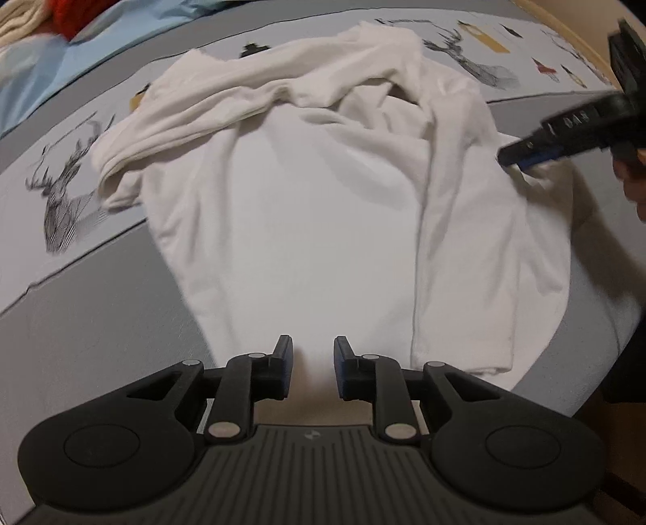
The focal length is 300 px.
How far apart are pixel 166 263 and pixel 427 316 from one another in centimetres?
21.8

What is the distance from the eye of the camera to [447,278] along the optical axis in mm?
223

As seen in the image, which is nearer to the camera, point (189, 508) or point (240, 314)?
point (189, 508)

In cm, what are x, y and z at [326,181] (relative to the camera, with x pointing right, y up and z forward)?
(1.0, 7.9, 26.3)

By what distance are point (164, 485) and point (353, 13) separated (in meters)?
0.641

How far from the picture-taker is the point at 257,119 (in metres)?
0.292

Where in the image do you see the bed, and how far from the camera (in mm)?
(101,307), 224 mm

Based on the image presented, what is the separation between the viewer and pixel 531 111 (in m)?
0.312

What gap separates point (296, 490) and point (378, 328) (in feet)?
0.587

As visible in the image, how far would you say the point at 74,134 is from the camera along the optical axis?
0.310 m

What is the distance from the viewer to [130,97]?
1.076 feet

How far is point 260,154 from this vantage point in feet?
0.904

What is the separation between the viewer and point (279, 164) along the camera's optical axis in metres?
0.271

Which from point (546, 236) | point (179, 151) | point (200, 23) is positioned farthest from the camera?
point (200, 23)

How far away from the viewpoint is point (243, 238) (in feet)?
0.802

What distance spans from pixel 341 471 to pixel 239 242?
0.215m

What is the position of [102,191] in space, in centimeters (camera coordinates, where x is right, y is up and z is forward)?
(-23.1, 8.6, 26.0)

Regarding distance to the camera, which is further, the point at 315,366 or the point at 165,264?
the point at 165,264
